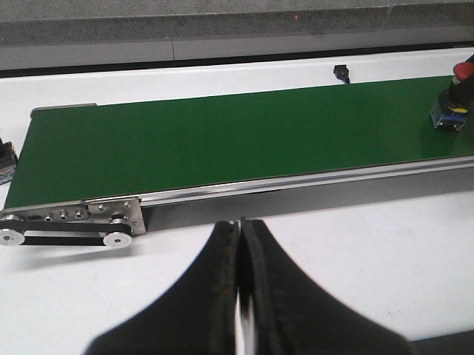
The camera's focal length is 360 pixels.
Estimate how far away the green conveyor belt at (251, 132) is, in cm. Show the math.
True size ≈ 48.2 cm
Edge pixels: (20, 159), (428, 113)
Apparent size = √((428 − 20)² + (159 − 113)²) = 411 px
Depth = focal length × true size ÷ apparent size = 360 × 48.2 ÷ 411 = 42.2 cm
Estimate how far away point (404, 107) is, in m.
0.466
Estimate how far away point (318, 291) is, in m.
0.074
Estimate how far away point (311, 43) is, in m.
0.652
